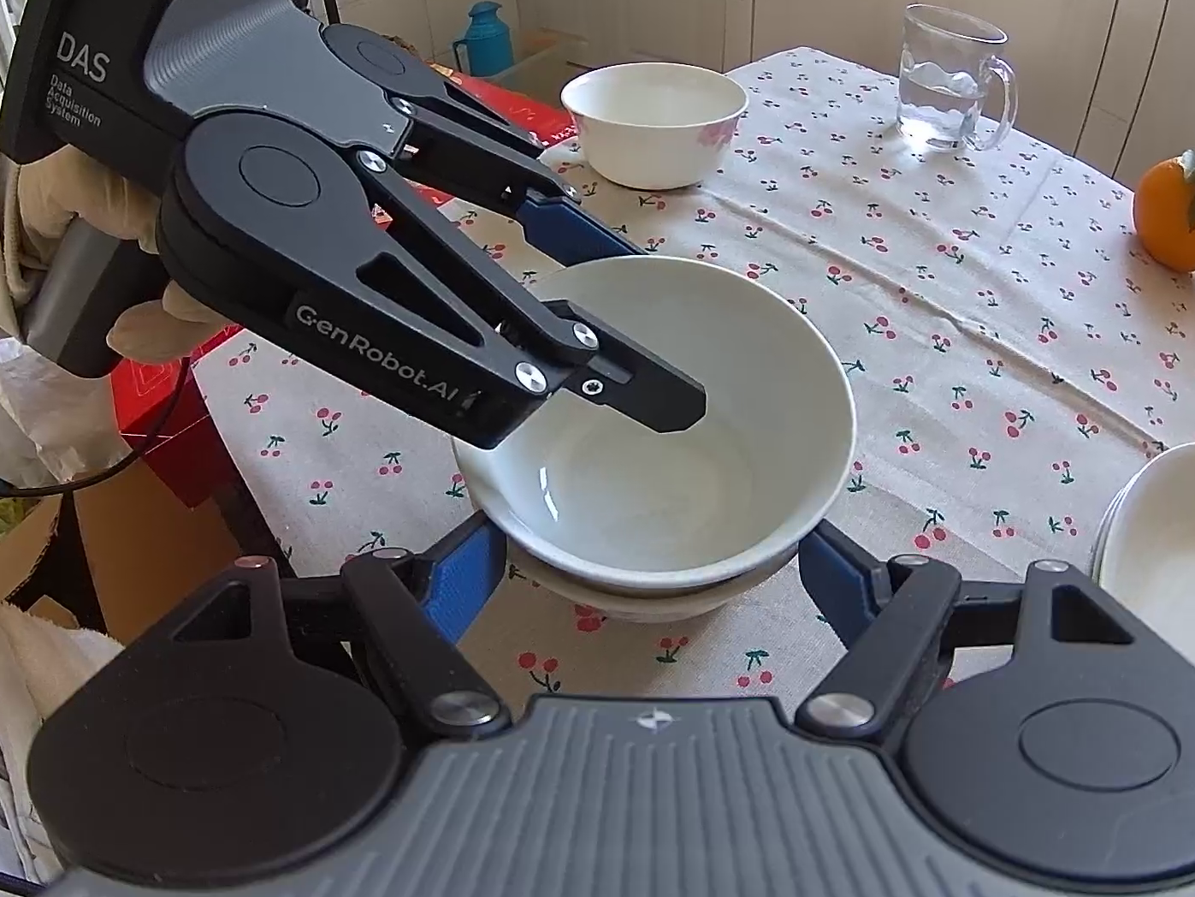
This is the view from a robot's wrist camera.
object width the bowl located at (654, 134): 3.5 inches
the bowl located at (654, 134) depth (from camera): 12.7 inches
